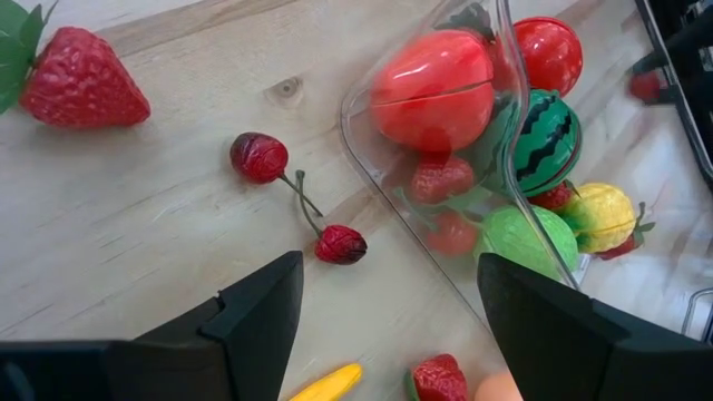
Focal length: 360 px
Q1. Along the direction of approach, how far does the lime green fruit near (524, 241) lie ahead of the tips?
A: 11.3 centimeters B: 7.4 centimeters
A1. B: 7.4 centimeters

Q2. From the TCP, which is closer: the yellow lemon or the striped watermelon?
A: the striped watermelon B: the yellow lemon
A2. A: the striped watermelon

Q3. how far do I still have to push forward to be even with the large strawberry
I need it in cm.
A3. 1.5 centimeters

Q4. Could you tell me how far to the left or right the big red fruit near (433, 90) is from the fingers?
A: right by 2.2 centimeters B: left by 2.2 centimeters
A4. A: right by 2.2 centimeters

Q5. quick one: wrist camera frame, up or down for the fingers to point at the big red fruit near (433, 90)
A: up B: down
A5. A: up

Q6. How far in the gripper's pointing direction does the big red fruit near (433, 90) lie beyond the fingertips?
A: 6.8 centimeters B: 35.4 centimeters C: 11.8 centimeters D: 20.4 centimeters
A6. A: 6.8 centimeters

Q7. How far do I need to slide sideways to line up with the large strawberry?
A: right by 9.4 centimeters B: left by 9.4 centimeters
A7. B: left by 9.4 centimeters

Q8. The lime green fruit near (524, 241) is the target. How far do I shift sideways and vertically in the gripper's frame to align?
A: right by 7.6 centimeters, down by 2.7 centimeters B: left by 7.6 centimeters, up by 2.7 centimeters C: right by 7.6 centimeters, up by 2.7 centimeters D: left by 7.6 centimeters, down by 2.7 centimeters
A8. A: right by 7.6 centimeters, down by 2.7 centimeters

